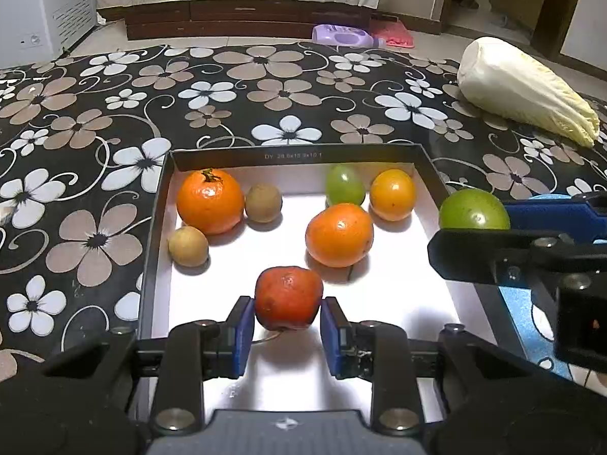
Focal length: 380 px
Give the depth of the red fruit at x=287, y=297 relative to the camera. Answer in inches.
5.9 inches

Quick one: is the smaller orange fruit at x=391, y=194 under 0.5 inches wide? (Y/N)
N

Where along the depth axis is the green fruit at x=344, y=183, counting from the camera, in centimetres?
24.6 centimetres

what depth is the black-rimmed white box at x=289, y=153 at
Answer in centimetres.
24.8 centimetres

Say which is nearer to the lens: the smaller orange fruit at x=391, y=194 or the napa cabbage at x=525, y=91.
The smaller orange fruit

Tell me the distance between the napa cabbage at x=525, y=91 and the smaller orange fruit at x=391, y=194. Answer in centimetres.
25.3 centimetres

